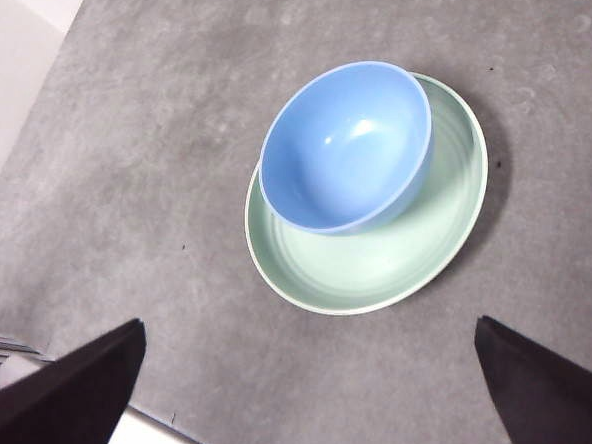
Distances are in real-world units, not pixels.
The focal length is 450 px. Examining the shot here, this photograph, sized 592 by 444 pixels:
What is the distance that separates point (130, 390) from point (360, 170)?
0.28 m

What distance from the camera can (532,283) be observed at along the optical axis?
0.895 ft

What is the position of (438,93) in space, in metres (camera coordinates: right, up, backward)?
(0.107, 0.097, -0.338)

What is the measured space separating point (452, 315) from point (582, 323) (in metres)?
0.07

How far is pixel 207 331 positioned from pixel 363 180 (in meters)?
0.19

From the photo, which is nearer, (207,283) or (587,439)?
(587,439)

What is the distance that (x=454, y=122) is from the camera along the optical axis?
334mm

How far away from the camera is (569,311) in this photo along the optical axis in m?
0.26

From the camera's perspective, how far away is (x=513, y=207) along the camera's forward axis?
294 mm

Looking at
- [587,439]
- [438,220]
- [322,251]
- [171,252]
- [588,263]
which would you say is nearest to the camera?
[587,439]

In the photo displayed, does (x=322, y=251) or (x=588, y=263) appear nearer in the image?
(x=588, y=263)

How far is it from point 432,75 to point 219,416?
324 millimetres

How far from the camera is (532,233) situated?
282 mm

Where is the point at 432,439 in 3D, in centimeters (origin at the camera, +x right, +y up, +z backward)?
(8.3, -13.3, -27.4)

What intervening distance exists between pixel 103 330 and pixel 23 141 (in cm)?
43.3

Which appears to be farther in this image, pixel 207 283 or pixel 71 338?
pixel 71 338

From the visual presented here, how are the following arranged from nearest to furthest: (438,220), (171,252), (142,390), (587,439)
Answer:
(587,439) < (438,220) < (142,390) < (171,252)

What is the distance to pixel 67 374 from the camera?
9.3 cm

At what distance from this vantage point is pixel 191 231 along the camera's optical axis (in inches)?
17.90

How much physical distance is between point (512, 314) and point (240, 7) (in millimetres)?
462

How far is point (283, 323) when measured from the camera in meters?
0.36

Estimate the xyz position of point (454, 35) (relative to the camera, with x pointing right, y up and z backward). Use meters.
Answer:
(0.129, 0.152, -0.366)

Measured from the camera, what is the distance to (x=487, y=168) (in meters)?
0.31
